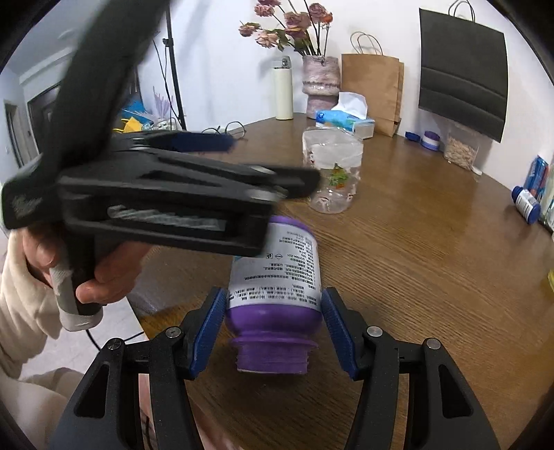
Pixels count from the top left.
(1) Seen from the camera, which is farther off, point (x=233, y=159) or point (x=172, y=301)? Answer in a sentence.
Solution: I'd go with point (x=233, y=159).
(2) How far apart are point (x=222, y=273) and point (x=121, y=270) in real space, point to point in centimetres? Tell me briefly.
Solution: roughly 10.5 cm
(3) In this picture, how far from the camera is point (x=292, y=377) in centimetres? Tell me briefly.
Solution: 12.4 cm, roughly.
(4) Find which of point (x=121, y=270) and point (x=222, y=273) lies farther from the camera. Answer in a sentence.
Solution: Point (x=222, y=273) is the farther one.
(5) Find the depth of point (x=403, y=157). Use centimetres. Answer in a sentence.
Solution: It's about 39.9 cm away.
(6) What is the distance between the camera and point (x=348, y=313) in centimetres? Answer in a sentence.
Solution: Point (x=348, y=313) sits about 8.8 cm away.
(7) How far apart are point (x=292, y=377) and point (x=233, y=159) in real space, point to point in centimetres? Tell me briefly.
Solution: About 38.3 cm apart.
